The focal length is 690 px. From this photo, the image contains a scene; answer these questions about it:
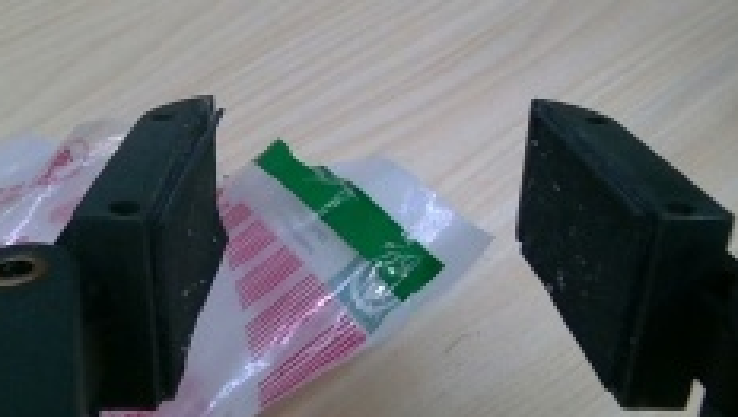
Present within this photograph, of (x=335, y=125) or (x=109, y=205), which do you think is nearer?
(x=109, y=205)

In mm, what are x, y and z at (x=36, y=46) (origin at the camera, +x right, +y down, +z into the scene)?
(-144, -70, 285)

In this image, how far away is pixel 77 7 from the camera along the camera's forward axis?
0.986 ft

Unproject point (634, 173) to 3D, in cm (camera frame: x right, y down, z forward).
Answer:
(3.2, -0.4, 8.6)

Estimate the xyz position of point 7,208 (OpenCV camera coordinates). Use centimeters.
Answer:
(-9.3, 0.0, 17.2)

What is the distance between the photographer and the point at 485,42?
27.2 cm

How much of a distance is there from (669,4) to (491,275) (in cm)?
15.1

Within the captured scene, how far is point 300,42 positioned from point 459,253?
6.14 inches

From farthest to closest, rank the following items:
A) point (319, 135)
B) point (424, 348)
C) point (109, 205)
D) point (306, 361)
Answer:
point (319, 135)
point (424, 348)
point (306, 361)
point (109, 205)

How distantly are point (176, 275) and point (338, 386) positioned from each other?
11.8cm

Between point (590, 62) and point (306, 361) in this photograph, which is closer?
point (306, 361)

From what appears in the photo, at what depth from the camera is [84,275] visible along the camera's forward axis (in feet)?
0.247

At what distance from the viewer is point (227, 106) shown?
25.8cm

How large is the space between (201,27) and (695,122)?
0.195 m

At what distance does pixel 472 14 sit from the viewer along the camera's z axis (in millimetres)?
284

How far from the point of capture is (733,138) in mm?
238

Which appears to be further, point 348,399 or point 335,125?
point 335,125

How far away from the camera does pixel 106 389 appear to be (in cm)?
8.1

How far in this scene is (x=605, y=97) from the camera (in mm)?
252

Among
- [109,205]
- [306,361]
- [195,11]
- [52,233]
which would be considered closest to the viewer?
[109,205]

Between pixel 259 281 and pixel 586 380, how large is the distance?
93 mm

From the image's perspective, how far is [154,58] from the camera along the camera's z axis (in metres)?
0.277
